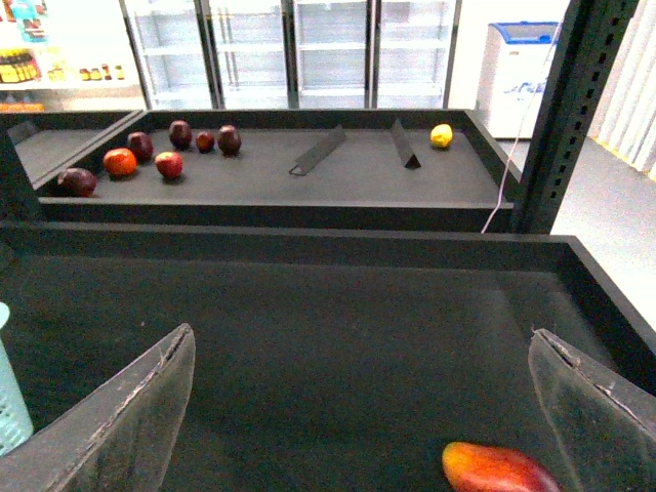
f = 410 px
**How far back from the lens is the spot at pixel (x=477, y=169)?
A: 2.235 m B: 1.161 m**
B: 1.161 m

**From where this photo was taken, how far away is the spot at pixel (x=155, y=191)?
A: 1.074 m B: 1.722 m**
A: 1.074 m

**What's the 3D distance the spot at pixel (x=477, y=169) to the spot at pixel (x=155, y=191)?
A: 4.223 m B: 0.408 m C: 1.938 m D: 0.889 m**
D: 0.889 m

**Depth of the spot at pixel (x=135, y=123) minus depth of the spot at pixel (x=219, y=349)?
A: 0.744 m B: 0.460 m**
A: 0.744 m

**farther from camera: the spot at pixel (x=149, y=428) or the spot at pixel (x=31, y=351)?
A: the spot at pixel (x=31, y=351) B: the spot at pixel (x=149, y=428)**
A: the spot at pixel (x=31, y=351)

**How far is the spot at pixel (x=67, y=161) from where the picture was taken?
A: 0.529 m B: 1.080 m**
B: 1.080 m

